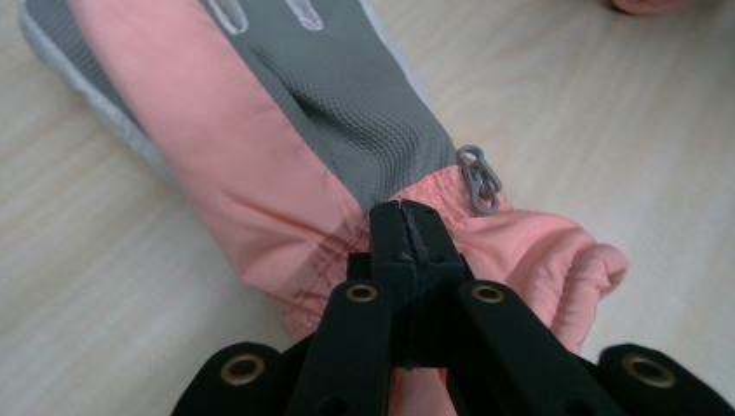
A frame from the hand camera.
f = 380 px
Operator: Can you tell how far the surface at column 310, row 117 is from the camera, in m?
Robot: 0.133 m
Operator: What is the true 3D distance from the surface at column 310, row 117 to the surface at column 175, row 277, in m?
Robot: 0.074 m
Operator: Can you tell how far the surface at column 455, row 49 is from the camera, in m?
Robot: 0.178 m
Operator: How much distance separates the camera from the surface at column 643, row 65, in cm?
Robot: 18.9 cm
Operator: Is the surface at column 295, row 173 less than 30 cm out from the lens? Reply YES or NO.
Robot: YES
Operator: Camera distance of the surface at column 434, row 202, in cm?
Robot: 13.4 cm
